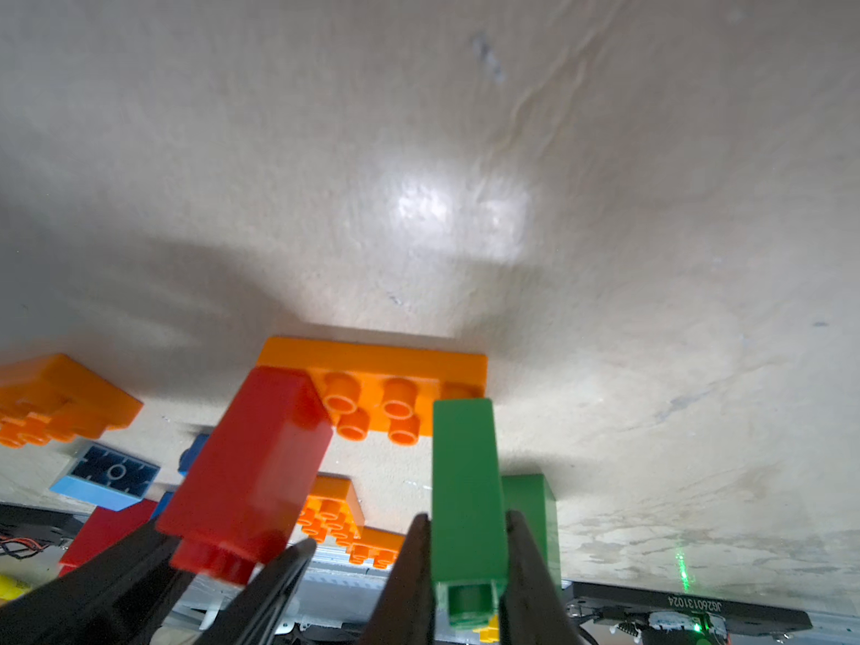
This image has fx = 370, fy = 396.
The true width of the narrow green brick located at (470, 553) is 0.015 m.
In camera coordinates, the narrow green brick located at (470, 553) has a depth of 0.072 m.
Relative to the camera, the orange lego brick located at (379, 386) sits at a depth of 0.104 m.
The orange lego brick located at (379, 386) and the narrow green brick located at (470, 553) are 0.048 m apart.
